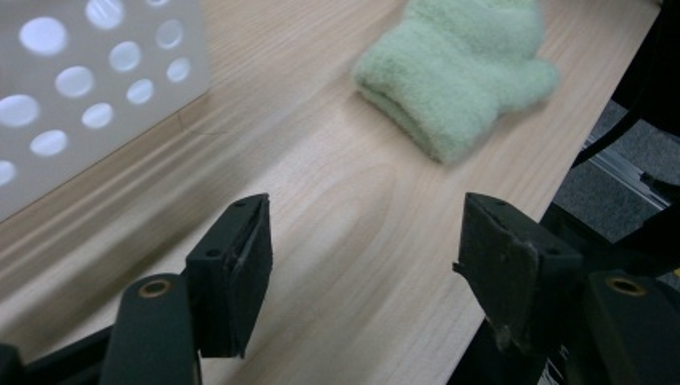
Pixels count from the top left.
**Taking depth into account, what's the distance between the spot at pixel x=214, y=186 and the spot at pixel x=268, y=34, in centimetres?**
8.4 cm.

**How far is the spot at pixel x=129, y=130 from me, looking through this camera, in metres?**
0.121 m.

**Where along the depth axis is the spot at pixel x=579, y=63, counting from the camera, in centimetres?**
20.2 cm.

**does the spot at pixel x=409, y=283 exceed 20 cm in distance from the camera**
Nope.

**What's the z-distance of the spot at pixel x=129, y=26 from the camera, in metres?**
0.093 m.

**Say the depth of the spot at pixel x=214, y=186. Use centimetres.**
12.7 cm.

